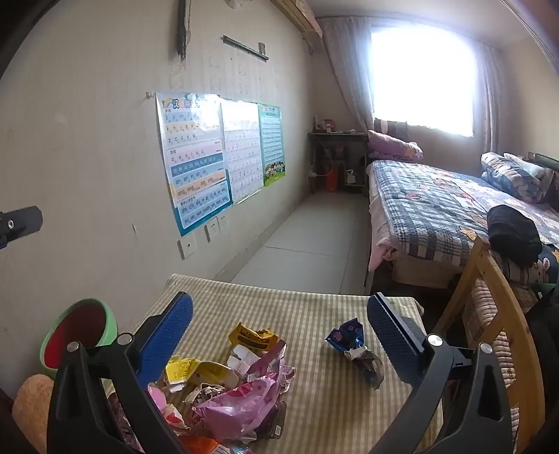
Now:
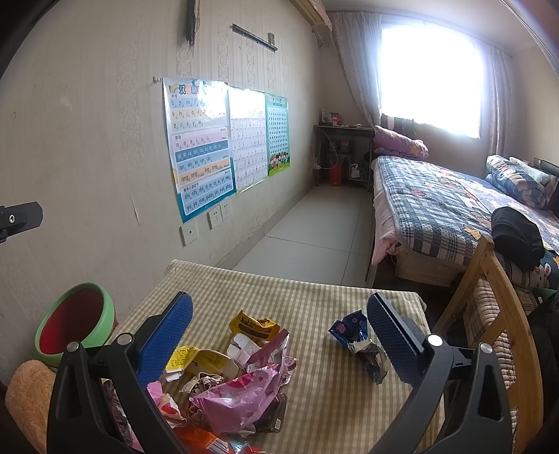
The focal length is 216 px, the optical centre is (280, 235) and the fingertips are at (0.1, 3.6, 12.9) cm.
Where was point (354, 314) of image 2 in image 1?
[350, 322]
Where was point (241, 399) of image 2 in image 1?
[241, 407]
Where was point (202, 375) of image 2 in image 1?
[204, 386]
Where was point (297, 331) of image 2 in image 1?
[295, 341]
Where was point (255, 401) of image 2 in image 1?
[255, 409]
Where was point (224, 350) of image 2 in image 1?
[224, 361]
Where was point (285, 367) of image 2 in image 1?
[283, 376]
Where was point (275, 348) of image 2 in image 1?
[273, 358]
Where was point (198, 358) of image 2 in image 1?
[199, 369]
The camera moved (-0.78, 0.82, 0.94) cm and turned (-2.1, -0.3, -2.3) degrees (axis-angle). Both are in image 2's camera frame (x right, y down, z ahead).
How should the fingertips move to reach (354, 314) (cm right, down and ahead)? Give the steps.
In image 1: (350, 322)
Lens distortion: small
Without the rotation = (350, 322) rotated by (2.1, 0.3, 2.3) degrees = (347, 316)
Shift in x = 347 - 354 = -7 px, too small to triangulate
Depth: about 30.6 cm
Right of the camera: about 11.6 cm
Down from the camera: about 12.4 cm
From the fingertips = (right, down, depth) - fingertips = (11.6, 12.4, 30.6) - (0.1, 3.6, 12.9) = (11.5, 8.8, 17.7) cm
If I closed now, would that point be between the fingertips? no
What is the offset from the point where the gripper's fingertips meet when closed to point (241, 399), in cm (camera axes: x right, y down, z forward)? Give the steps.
In image 1: (241, 407)
Lens distortion: too large to triangulate
Depth: about 16.0 cm
Right of the camera: about -3.7 cm
Down from the camera: about 15.8 cm
From the fingertips = (right, down, depth) - fingertips = (-3.7, 15.8, 16.0) - (0.1, 3.6, 12.9) = (-3.8, 12.2, 3.1) cm
If I closed now, would that point be between the fingertips? no
